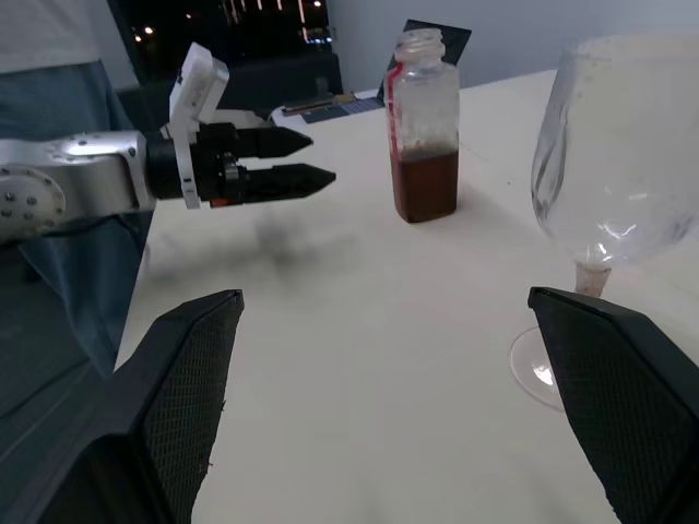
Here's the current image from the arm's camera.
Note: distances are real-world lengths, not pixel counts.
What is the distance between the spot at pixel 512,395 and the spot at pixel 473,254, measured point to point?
roughly 14 centimeters
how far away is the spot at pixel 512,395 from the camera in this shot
roughly 24 centimeters
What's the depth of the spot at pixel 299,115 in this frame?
roughly 101 centimeters
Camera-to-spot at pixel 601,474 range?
roughly 8 centimeters
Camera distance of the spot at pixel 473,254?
roughly 35 centimeters
